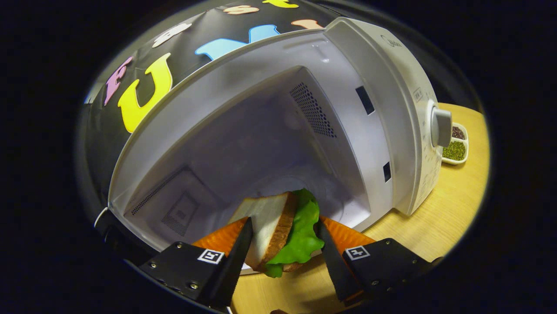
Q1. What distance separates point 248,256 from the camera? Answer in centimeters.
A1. The depth is 9.4cm.

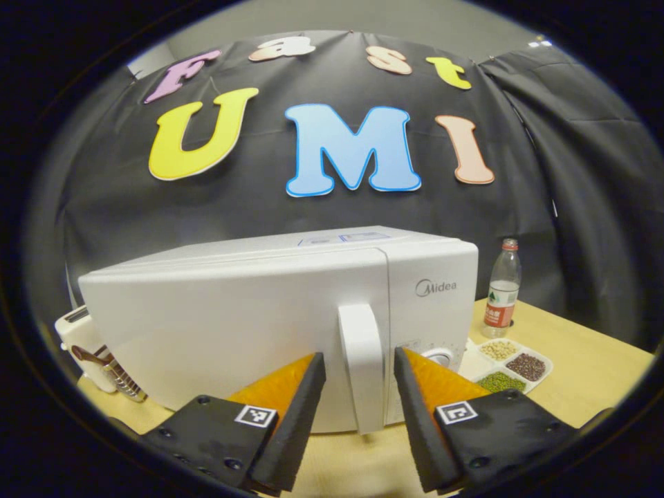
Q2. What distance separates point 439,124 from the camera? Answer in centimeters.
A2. The depth is 55.1cm.

